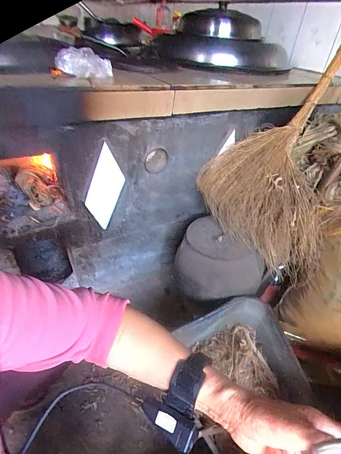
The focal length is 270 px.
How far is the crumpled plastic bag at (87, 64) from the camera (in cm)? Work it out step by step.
Edges: (54, 59), (112, 66)
True span ≈ 14.9 cm
Span in pixels = sqrt((112 - 54)^2 + (66 - 59)^2) = 58 px
Distance = focal length * true span / span in pixels = 270 * 14.9 / 58 = 69.4 cm
